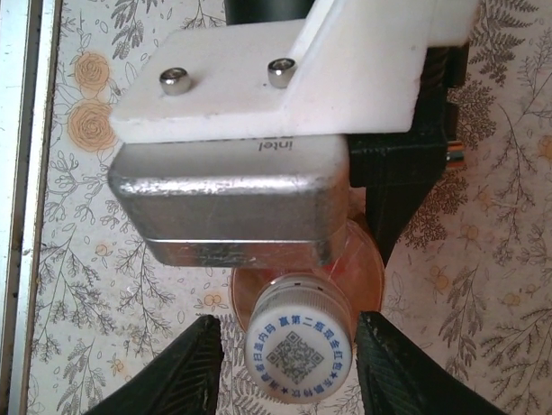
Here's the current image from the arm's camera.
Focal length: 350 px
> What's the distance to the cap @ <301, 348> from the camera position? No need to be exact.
Around 0.09 metres
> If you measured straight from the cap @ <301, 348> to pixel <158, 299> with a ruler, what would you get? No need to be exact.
Around 0.22 metres
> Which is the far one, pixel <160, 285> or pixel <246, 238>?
Pixel <160, 285>
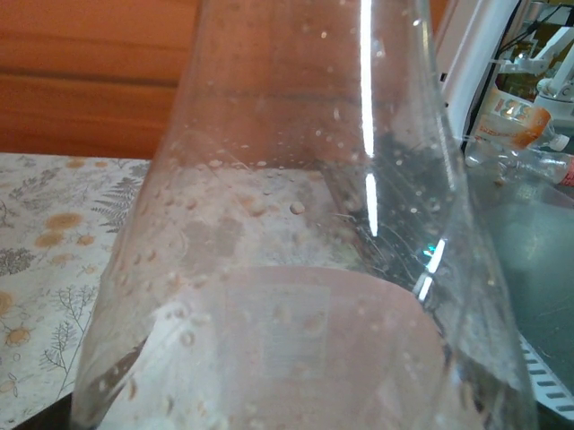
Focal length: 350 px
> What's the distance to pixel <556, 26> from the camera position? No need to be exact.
Around 0.66 metres
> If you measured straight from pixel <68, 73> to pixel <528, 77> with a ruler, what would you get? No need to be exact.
Around 1.28 metres
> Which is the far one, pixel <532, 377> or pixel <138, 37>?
Pixel <138, 37>
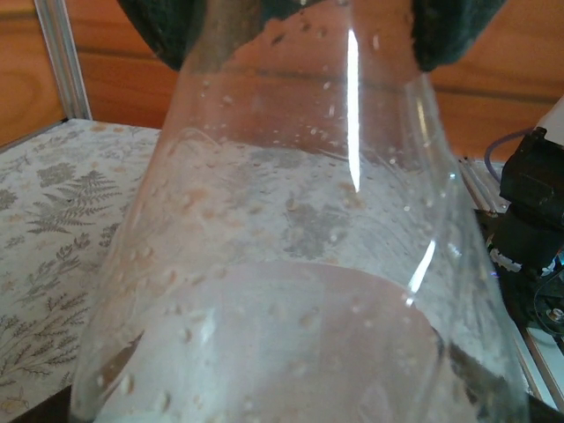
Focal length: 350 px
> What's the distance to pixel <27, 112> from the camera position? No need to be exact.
Around 0.64 metres
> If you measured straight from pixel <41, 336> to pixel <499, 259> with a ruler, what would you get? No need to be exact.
Around 0.46 metres
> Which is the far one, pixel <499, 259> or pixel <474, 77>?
Pixel <474, 77>
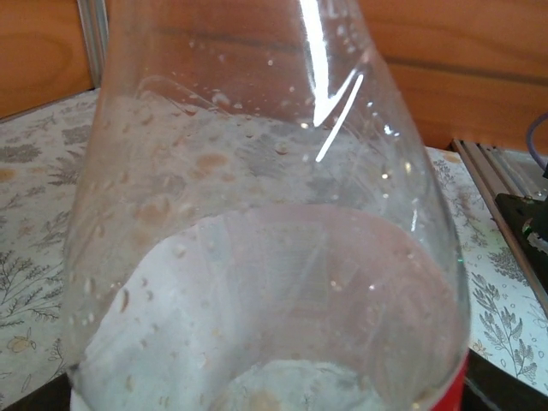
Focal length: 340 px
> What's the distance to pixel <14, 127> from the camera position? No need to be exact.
Around 0.49 metres
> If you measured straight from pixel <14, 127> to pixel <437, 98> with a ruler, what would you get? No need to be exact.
Around 0.69 metres
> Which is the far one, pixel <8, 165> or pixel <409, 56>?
Pixel <409, 56>
